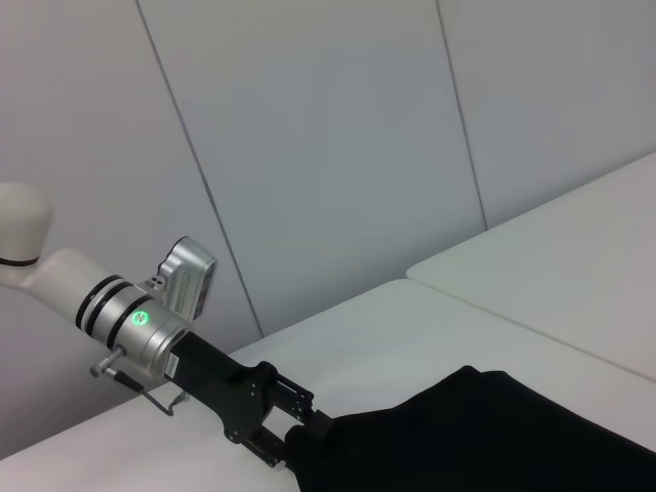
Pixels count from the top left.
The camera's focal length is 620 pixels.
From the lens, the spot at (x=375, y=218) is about 94 cm away.
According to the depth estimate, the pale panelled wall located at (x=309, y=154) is 88 cm from the camera.
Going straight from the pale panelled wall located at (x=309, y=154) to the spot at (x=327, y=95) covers 8 cm.
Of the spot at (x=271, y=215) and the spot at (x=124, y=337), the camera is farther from the spot at (x=271, y=215).
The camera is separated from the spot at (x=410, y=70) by 90 cm.
